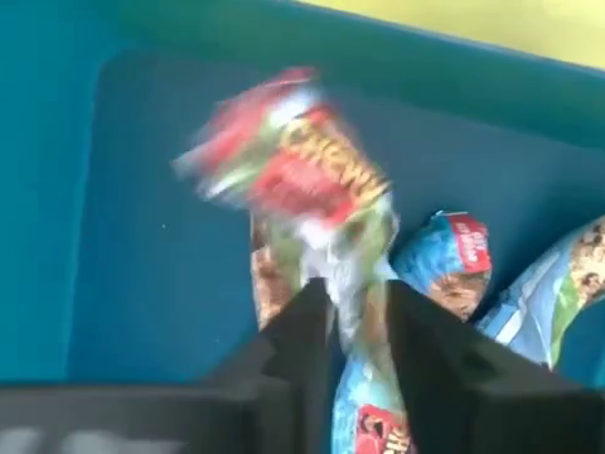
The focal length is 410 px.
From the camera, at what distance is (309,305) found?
0.082 m

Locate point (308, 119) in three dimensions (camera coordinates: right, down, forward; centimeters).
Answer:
(0.2, -3.3, 12.5)

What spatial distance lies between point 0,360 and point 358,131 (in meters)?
0.155

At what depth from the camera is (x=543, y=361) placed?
14.0 cm

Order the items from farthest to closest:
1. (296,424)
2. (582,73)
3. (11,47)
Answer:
(11,47) → (582,73) → (296,424)

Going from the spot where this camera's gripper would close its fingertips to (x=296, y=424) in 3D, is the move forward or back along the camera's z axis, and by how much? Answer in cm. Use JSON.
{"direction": "back", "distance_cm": 5.5}

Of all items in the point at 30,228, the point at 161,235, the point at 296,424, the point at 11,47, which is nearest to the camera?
the point at 296,424

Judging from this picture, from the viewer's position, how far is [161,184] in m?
0.167

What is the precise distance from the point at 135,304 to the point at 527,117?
0.170 m

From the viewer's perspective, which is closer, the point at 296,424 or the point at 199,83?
the point at 296,424

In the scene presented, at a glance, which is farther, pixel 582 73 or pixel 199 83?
pixel 199 83

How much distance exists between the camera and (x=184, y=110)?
159 mm

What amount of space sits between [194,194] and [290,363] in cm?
11.9

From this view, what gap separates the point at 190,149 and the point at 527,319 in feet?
0.471

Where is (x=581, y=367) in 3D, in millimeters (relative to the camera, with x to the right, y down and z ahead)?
(119, 60, 167)

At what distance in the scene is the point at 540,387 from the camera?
5.0 cm

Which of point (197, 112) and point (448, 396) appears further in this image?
point (197, 112)

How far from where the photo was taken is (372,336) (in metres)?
0.121

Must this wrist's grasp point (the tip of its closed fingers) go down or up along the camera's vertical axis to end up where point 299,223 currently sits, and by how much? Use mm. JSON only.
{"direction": "up", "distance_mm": 19}

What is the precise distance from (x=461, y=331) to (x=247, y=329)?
121 mm

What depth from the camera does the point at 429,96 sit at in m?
0.136

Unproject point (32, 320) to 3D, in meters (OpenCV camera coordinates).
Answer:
(-0.104, 0.036, 0.159)

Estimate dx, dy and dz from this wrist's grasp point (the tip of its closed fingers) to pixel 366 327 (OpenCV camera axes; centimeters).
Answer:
(0.4, 1.2, 1.1)

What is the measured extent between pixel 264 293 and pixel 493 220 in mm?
95

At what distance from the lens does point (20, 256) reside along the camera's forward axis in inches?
5.78

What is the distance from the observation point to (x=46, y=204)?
0.500ft

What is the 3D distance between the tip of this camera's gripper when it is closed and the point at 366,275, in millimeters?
9
